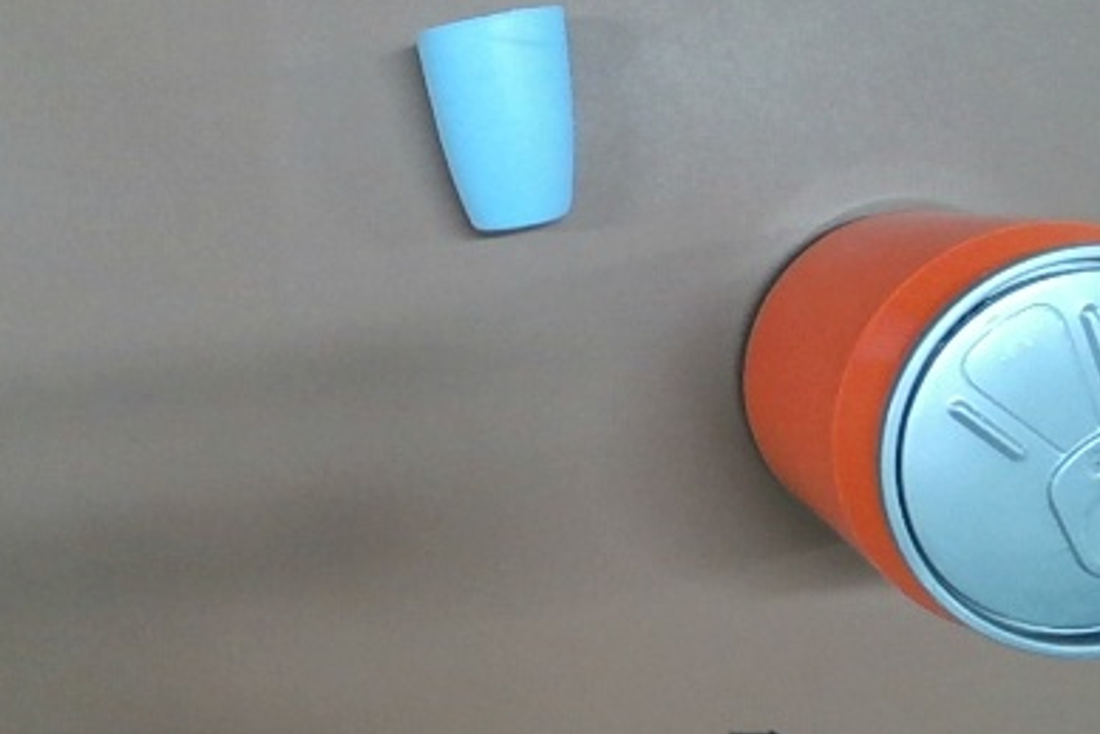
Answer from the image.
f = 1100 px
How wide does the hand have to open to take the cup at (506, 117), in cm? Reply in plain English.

The estimated width of the cup at (506, 117) is 6.8 cm.

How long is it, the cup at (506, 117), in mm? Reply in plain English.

Measured along its longest side, the cup at (506, 117) is about 105 mm.

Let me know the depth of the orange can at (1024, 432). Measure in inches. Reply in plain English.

Relative to the camera, the orange can at (1024, 432) sits at a depth of 16.7 in.

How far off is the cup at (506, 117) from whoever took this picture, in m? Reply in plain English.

Looking through the camera, the cup at (506, 117) is about 0.545 m away.

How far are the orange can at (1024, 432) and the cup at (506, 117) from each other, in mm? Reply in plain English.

The segment joining the orange can at (1024, 432) and the cup at (506, 117) has a length of 276 mm.

